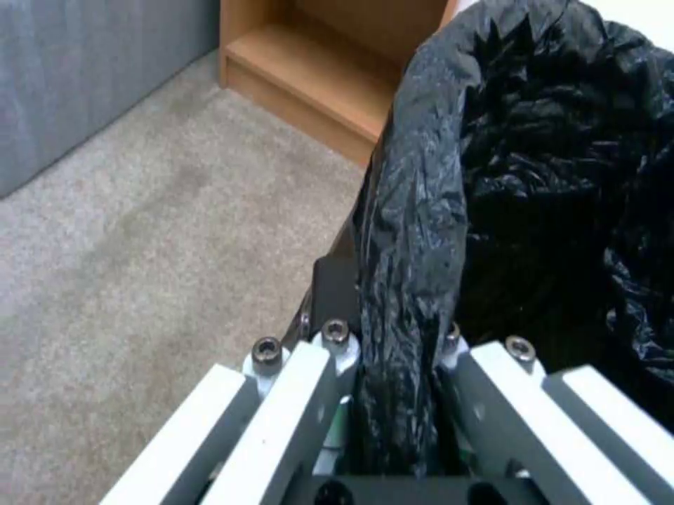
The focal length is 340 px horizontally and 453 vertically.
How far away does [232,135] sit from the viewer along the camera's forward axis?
2.073ft

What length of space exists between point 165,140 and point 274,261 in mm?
261

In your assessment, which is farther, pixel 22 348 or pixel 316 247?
pixel 316 247

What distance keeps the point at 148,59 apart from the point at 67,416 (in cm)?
46.0

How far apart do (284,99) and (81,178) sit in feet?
1.175

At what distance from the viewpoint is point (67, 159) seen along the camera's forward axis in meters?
0.501

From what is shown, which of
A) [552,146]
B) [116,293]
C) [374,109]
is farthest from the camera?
[374,109]

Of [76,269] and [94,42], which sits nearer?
[76,269]

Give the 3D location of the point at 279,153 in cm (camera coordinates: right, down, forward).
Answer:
(-10.7, -13.7, 64.1)

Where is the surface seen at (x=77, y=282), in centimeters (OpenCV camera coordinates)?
(-31.2, 2.8, 40.9)

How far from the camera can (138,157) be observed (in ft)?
1.779

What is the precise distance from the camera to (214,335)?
0.420 meters

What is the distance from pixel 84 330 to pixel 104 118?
0.954 ft

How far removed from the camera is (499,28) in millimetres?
147

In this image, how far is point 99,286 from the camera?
41.4 centimetres

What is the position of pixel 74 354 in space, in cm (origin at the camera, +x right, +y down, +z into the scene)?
(-28.3, 8.4, 36.6)

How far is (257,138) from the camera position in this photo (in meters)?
0.647

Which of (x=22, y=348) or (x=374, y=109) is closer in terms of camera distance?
(x=22, y=348)

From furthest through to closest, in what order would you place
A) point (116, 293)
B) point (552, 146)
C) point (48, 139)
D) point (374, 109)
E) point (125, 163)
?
point (374, 109) > point (125, 163) > point (48, 139) > point (116, 293) > point (552, 146)

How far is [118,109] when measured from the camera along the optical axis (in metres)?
0.565

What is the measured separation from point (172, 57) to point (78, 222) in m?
0.320

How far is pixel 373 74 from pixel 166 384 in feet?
2.049

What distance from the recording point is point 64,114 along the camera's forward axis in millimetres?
475
